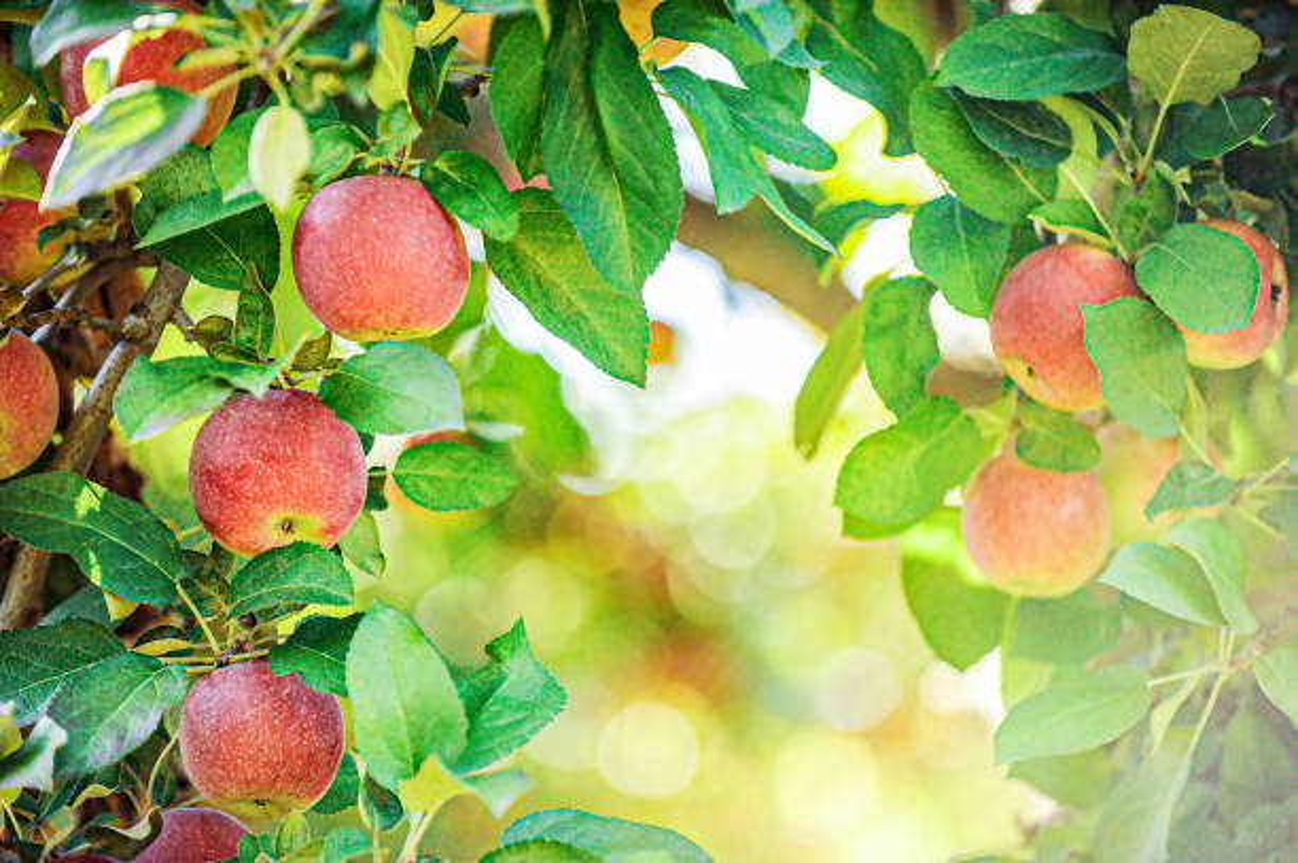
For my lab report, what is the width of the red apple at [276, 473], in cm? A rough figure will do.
7 centimetres

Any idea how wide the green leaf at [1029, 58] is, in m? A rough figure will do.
0.04 metres

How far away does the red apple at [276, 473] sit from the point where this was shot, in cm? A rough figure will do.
74 centimetres

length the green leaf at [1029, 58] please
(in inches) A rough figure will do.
3 inches

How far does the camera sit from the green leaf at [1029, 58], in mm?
884 millimetres

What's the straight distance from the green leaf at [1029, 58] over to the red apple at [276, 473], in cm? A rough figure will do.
42 centimetres

